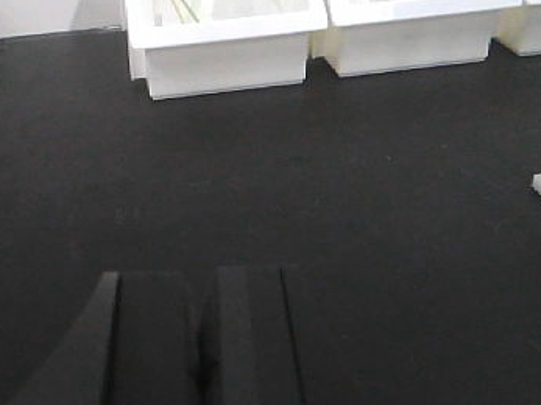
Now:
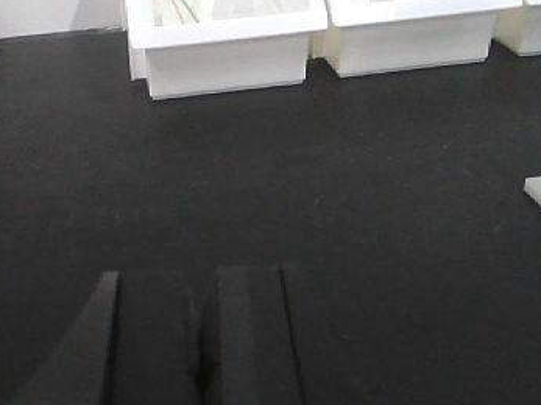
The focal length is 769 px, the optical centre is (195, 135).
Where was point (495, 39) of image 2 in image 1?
[494, 39]
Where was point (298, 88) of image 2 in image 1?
[298, 87]
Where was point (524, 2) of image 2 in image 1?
[524, 1]
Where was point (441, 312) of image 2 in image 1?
[446, 311]
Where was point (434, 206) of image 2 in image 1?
[436, 205]
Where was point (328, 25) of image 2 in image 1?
[327, 25]
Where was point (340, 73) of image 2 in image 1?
[340, 73]
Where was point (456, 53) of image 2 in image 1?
[455, 53]
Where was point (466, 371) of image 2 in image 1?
[472, 370]
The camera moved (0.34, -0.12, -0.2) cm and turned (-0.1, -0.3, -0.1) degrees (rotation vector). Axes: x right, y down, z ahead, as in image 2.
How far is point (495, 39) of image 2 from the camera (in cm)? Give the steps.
Same point in image 1: (494, 39)
Lens distortion: small
Without the rotation = (494, 39) rotated by (0.1, 0.3, 0.1) degrees = (499, 38)
Disparity in x = 499 - 495 = 4 px, too small to triangulate
Depth: about 70.8 cm
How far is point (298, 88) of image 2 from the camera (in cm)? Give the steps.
Same point in image 1: (298, 87)
Lens distortion: small
Without the rotation = (298, 87) rotated by (0.1, 0.3, 0.1) degrees = (302, 86)
Disparity in x = 302 - 298 = 4 px, too small to triangulate
Depth: about 64.1 cm
